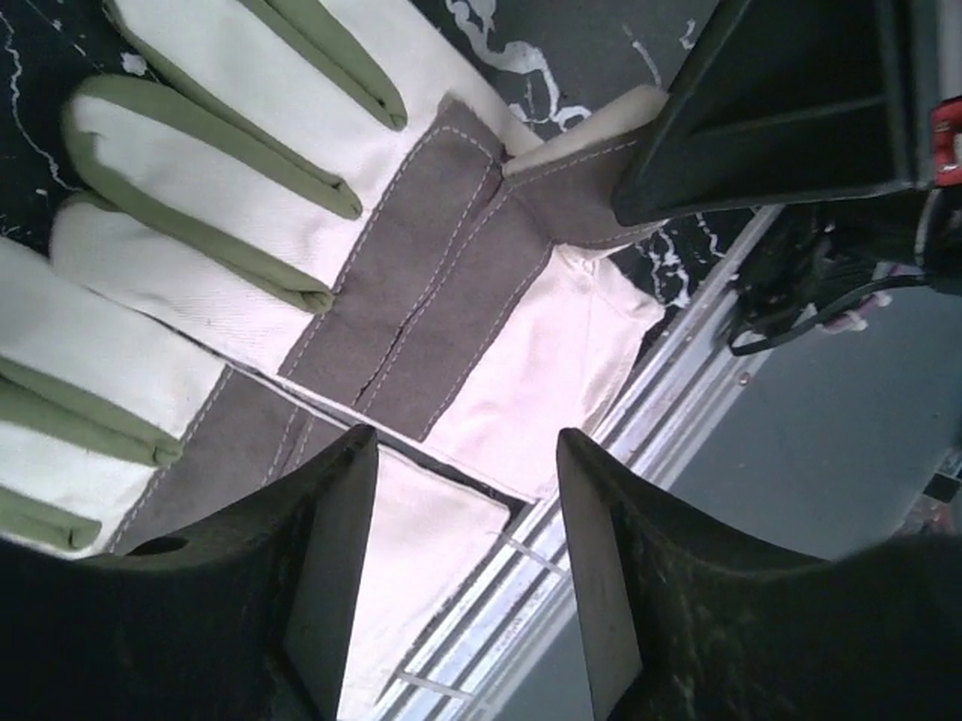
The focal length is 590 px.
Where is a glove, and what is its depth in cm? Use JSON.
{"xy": [311, 209], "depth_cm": 21.1}
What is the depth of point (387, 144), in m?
0.22
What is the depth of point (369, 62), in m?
0.20
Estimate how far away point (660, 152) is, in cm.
17.6
